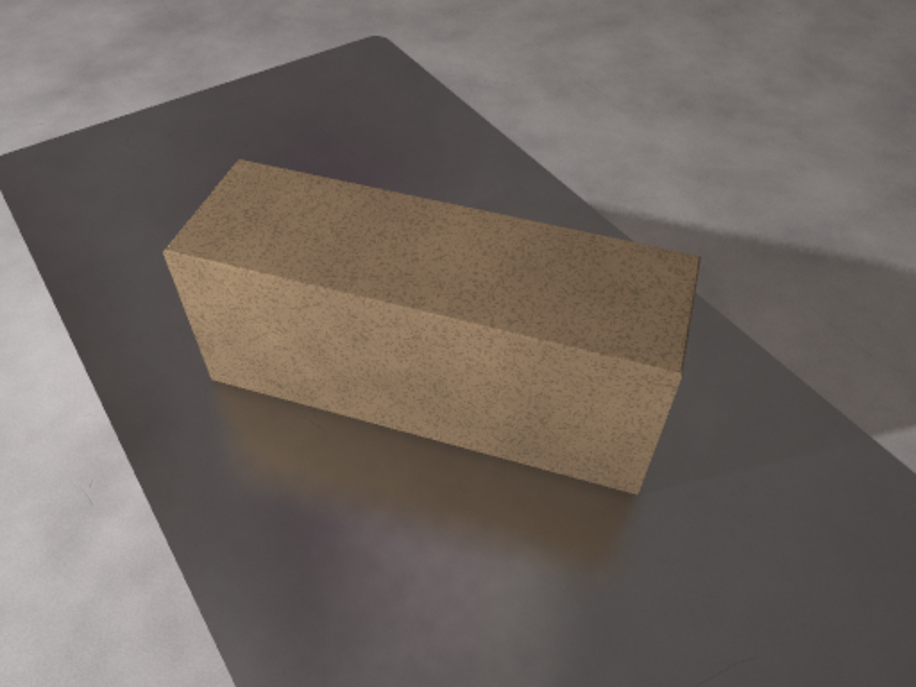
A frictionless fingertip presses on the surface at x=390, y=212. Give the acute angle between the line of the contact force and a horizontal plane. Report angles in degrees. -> 90
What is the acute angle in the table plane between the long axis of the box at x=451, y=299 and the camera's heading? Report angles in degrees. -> 73
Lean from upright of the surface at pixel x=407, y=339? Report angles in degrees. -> 0
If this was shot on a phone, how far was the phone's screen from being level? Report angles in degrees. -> 40
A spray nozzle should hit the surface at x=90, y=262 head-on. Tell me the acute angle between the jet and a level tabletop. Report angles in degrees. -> 90
